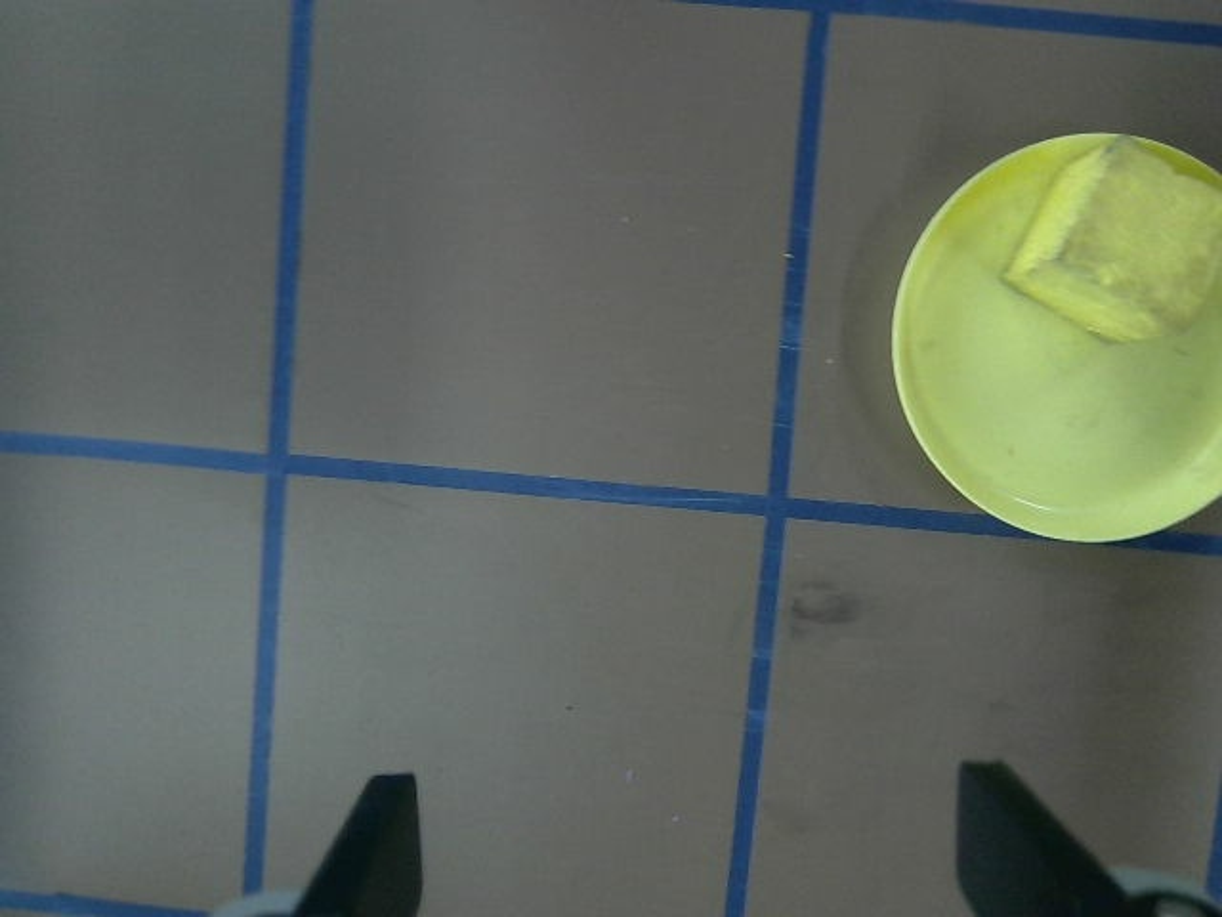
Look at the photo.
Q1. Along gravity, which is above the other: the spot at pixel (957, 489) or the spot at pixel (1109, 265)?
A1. the spot at pixel (1109, 265)

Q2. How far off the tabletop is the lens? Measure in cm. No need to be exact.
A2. 43 cm

